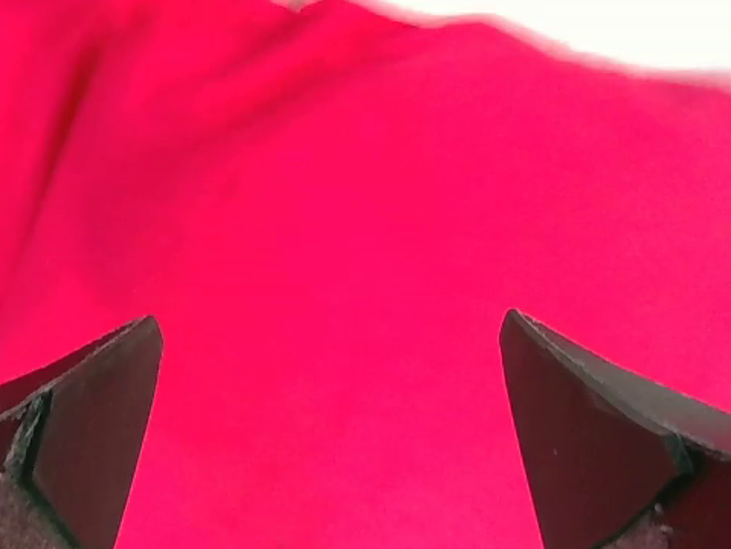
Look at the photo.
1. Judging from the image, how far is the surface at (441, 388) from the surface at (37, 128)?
Roughly 24.6 cm.
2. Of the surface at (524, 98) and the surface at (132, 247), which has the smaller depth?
The surface at (132, 247).
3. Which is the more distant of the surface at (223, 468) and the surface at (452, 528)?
The surface at (452, 528).
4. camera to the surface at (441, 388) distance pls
Roughly 34.5 cm.
